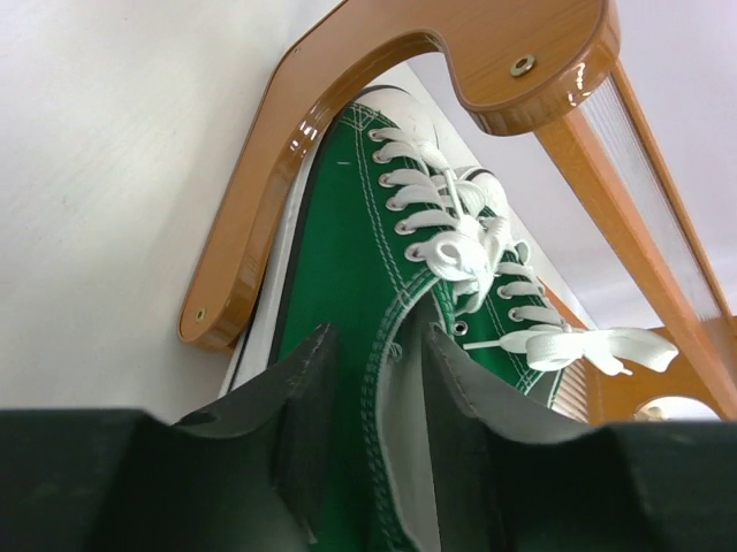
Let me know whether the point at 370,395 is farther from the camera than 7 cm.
yes

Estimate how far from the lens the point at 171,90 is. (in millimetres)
The point at 171,90 sits 214 mm from the camera.

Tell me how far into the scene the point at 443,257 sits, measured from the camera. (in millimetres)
From the lens, the point at 443,257 is about 157 mm away.

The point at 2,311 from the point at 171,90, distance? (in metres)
The Euclidean distance from the point at 2,311 to the point at 171,90 measures 0.124 m.

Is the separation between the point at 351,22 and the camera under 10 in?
yes

